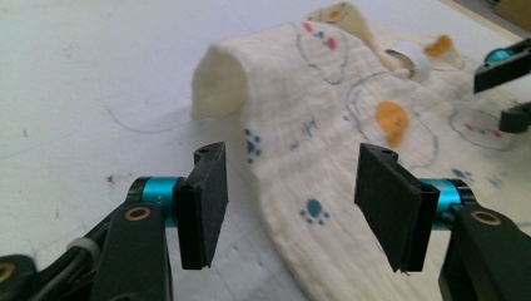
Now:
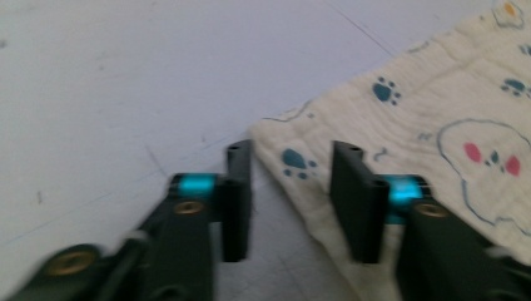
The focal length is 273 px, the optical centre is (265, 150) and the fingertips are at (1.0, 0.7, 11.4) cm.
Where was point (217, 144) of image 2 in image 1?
[156, 106]
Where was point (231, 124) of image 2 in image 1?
[166, 94]
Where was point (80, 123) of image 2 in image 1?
[54, 90]
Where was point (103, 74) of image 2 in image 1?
[70, 60]
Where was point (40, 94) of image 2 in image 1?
[19, 71]
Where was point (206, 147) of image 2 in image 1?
[147, 107]
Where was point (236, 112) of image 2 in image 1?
[170, 87]
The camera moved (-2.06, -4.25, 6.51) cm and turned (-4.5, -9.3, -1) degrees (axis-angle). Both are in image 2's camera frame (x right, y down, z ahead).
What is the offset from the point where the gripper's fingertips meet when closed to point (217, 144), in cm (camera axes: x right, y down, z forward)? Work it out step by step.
In image 1: (156, 106)
Lens distortion: small
Corrected for the turn = (156, 106) rotated by (4.5, 9.3, 1) degrees = (204, 85)
Shift in y = 85 - 144 = -59 px
Pixels from centre = 85 - 150 = -65 px
Depth = (focal length × move down - pixels from centre × move ahead) / shift = (273 × (-4.25) - (-65) × 6.51) / (-59) = (-1160.25 - (-423.15)) / (-59) = -737.1 / (-59) = 12.5 cm
Right of the camera = (x - centre x) × depth / focal length = (217 - 265) × 12.5 / 273 = -2.2 cm
Down from the camera = (y - centre y) × depth / focal length = (144 - 150) × 12.5 / 273 = -0.3 cm
Offset = (right, down, depth) - fingertips = (-2.2, -0.3, 12.5) - (1.0, 0.7, 11.4) = (-3.2, -1.0, 1.1) cm
Between the fingers? maybe
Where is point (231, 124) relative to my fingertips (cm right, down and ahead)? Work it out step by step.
In image 1: (166, 94)
Lens distortion: small
Corrected for the turn = (166, 94) rotated by (4.5, 9.3, 1) degrees = (214, 73)
Shift in y = 73 - 124 = -51 px
Pixels from centre = 73 - 150 = -77 px
Depth = (focal length × move down - pixels from centre × move ahead) / shift = (273 × (-4.25) - (-77) × 6.51) / (-51) = (-1160.25 - (-501.27)) / (-51) = -658.98 / (-51) = 12.9 cm
Right of the camera = (x - centre x) × depth / focal length = (231 - 265) × 12.9 / 273 = -1.6 cm
Down from the camera = (y - centre y) × depth / focal length = (124 - 150) × 12.9 / 273 = -1.2 cm
Offset = (right, down, depth) - fingertips = (-1.6, -1.2, 12.9) - (1.0, 0.7, 11.4) = (-2.6, -1.9, 1.5) cm
Between the fingers? no
